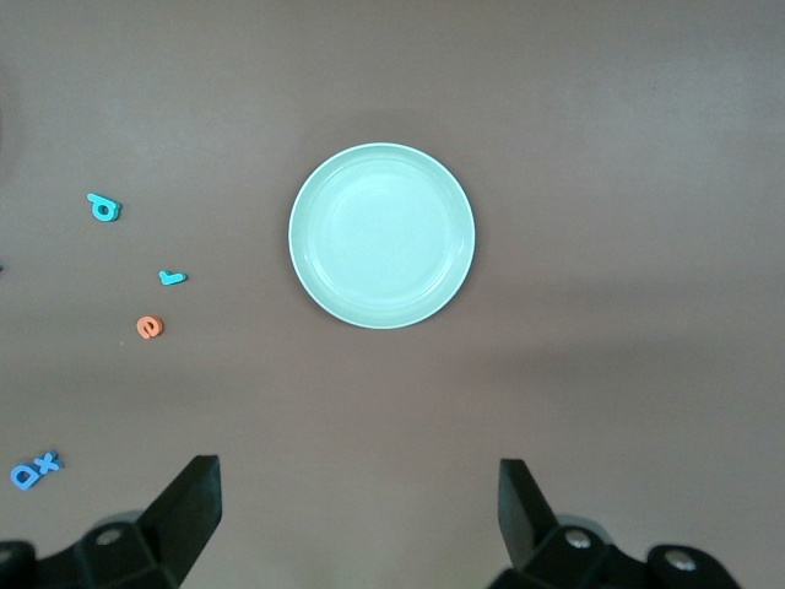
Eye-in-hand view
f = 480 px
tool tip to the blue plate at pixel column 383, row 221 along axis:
37.5 centimeters
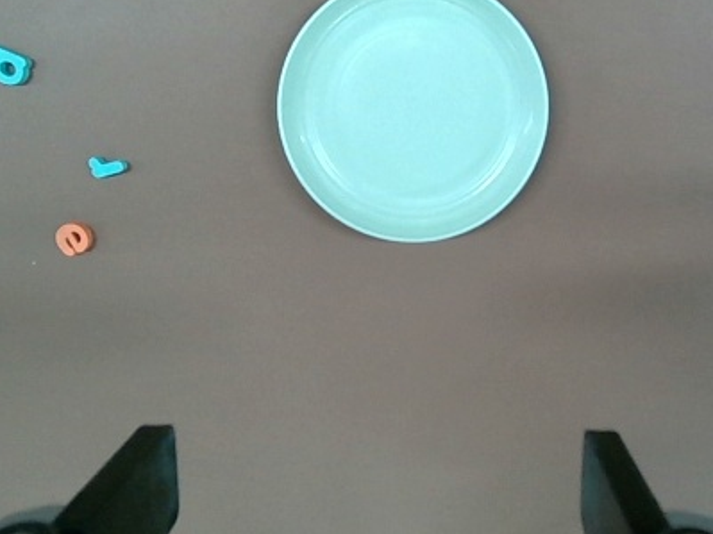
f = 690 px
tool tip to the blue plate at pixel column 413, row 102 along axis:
37.6 centimeters
